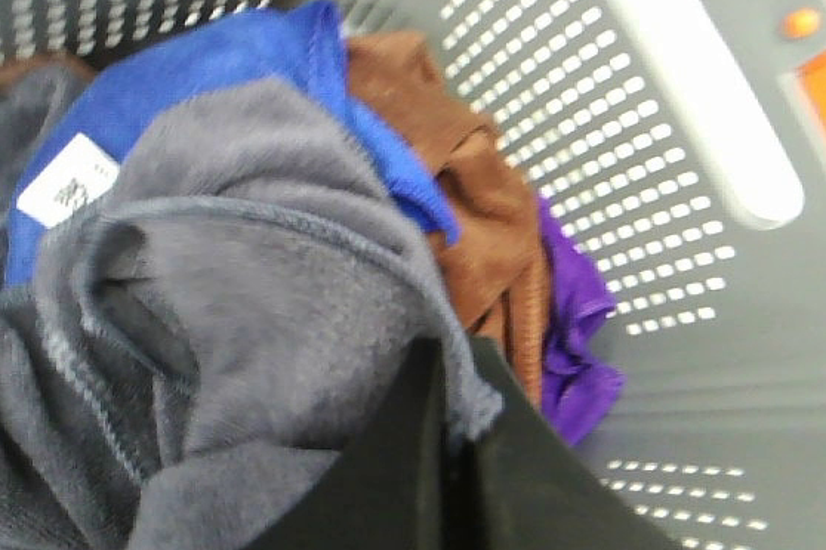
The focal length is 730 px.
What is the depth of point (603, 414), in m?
0.331
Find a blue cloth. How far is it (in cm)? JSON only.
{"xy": [296, 46], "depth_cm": 26.0}
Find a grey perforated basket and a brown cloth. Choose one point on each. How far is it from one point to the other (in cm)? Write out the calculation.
Grey perforated basket: pixel (754, 435), depth ~ 25.8 cm
Brown cloth: pixel (495, 269), depth ~ 27.0 cm
Offset across the image ~ 10.6 cm
Depth offset = 27.0 - 25.8 = 1.2 cm
Straight-line distance = sqrt(offset across the image**2 + depth offset**2) = sqrt(10.6**2 + 1.2**2) = 10.7 cm
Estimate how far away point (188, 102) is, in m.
0.226
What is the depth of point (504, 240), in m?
0.277
